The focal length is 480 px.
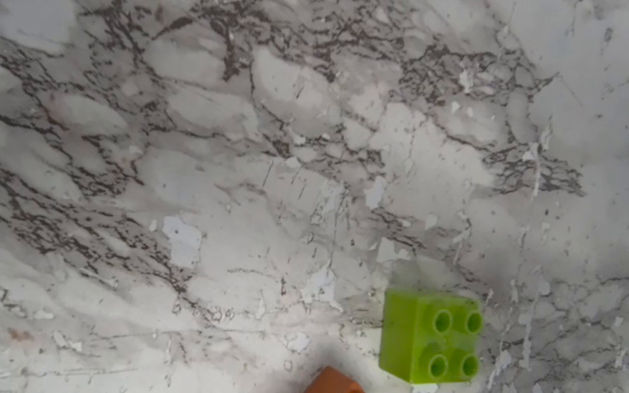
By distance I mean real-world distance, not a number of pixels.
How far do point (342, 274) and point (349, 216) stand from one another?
22 millimetres

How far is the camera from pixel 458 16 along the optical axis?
227 mm

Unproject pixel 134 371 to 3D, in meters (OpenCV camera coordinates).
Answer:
(-0.062, 0.056, 0.153)

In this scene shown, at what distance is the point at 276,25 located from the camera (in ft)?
0.596

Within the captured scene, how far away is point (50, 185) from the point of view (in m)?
0.140

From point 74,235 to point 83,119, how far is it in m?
0.035

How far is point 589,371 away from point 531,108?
0.438 feet

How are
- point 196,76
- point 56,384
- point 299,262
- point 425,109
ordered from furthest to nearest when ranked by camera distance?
point 425,109 → point 299,262 → point 196,76 → point 56,384

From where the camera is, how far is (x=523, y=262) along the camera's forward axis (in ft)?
0.818

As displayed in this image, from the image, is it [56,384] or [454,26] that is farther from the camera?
[454,26]

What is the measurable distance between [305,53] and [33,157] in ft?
0.340

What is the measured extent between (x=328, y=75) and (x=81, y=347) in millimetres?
129

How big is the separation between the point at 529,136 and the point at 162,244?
0.590ft

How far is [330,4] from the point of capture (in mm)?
194

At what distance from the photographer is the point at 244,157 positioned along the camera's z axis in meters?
0.175

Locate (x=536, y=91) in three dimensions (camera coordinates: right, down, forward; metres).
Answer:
(0.100, -0.044, 0.252)

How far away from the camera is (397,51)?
210mm

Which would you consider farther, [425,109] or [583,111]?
[583,111]

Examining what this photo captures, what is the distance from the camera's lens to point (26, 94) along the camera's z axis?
5.39 inches

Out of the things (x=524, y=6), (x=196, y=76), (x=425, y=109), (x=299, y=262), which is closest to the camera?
(x=196, y=76)

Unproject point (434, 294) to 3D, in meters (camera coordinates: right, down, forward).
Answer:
(0.048, 0.039, 0.212)

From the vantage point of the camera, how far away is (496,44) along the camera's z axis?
0.238 m

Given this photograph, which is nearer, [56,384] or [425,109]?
[56,384]
